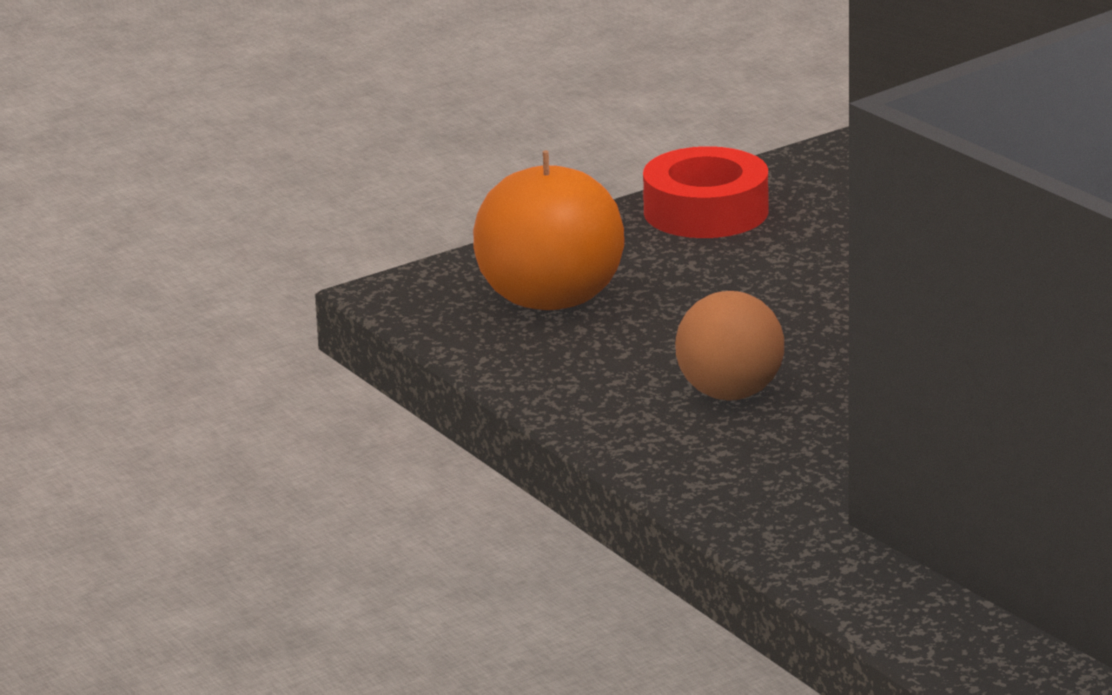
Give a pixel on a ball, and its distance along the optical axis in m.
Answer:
[730,345], 1.616 m

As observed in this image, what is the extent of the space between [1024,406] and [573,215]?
0.296m

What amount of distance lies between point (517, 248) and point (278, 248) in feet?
6.997

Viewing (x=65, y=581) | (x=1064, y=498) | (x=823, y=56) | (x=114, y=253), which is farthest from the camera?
(x=823, y=56)

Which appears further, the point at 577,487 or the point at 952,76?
the point at 577,487

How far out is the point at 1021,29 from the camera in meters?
2.850

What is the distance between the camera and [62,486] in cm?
340.9

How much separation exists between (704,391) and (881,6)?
1316 mm

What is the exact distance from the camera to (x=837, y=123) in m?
4.022

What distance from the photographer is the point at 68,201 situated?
391.5 cm

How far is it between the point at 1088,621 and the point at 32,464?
2.085 m

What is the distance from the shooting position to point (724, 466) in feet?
5.225

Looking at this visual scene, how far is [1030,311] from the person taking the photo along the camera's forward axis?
142.8 centimetres

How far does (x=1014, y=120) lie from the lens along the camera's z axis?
4.980ft

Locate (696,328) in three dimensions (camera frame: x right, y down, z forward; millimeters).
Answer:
(55, -7, 1622)

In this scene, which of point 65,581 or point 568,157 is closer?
point 65,581

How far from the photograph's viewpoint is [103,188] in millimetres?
3937

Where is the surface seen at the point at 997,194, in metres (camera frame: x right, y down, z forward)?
(0.151, -0.052, 1.423)
